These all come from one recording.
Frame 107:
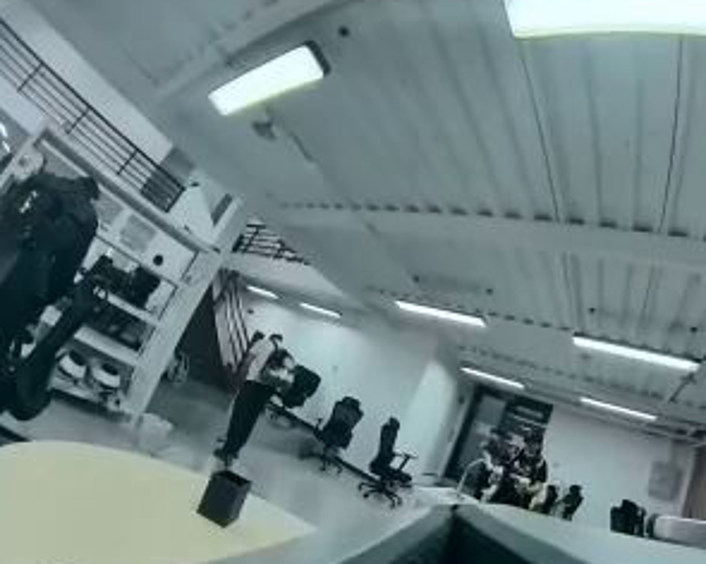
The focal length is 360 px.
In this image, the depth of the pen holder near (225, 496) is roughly 0.85m.
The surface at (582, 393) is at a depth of 4.16m.
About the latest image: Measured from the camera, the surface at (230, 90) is 2.26m away.
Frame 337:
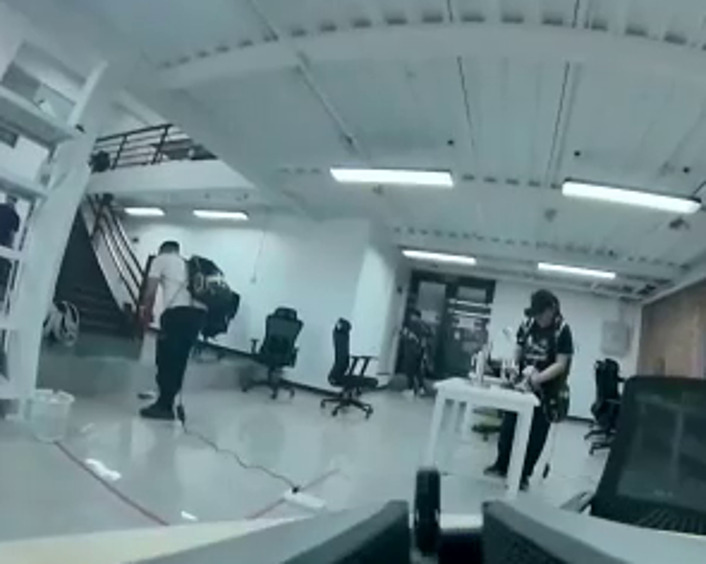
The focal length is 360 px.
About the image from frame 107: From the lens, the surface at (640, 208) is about 1.79m away.
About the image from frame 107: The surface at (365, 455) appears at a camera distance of 4.97m.
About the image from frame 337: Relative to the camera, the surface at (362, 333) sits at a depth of 4.54m.
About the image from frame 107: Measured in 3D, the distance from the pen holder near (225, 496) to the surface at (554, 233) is 2.47m.
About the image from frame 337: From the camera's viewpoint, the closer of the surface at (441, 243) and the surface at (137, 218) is the surface at (441, 243).
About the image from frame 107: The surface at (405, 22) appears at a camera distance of 1.66m.
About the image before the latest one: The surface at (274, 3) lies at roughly 1.89m from the camera.
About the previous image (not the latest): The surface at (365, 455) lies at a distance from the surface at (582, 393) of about 3.30m.
